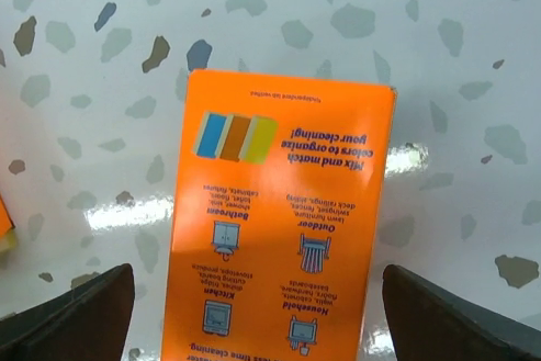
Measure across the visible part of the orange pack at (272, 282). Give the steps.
True size ≈ 5.7 cm
Endpoints: (169, 271), (364, 293)
Apparent size = √((364 - 169)² + (293 - 271)²) = 196 px
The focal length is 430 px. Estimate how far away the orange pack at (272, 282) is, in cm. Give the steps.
Depth = focal length · true size / apparent size = 430 · 5.7 / 196 = 12.5 cm
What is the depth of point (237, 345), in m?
0.127
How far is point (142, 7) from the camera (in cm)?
21.3
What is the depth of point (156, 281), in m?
0.228
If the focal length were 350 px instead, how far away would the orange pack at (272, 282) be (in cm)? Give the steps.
Depth = focal length · true size / apparent size = 350 · 5.7 / 196 = 10.2 cm
